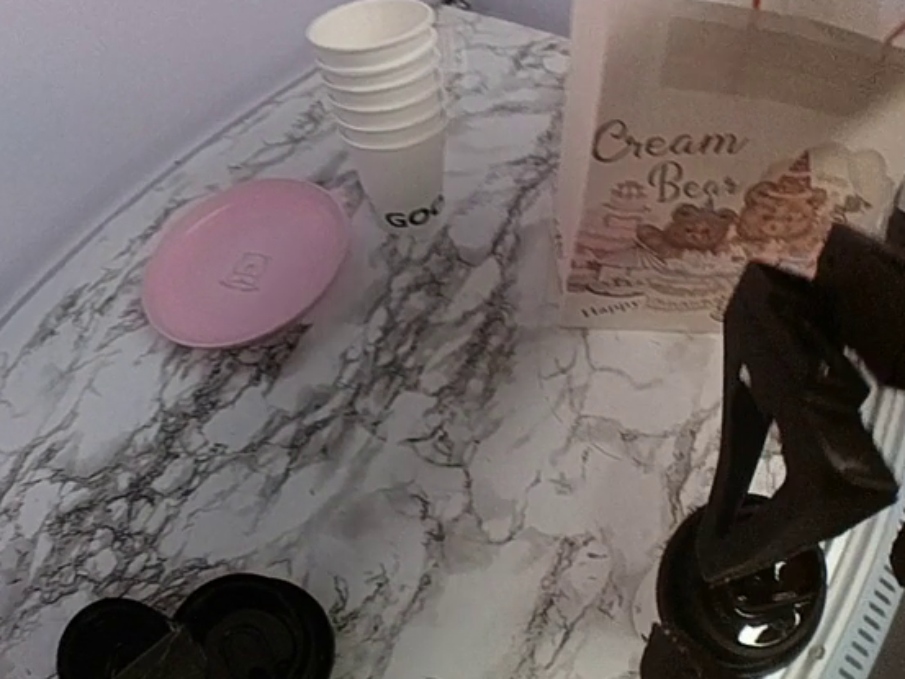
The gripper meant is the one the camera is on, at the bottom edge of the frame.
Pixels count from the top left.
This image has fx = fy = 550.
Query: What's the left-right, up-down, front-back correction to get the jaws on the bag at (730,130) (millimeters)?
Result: Estimate: 157 mm right, 106 mm up and 199 mm forward.
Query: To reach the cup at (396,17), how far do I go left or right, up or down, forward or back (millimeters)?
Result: Move 17 mm left, 185 mm up and 365 mm forward.
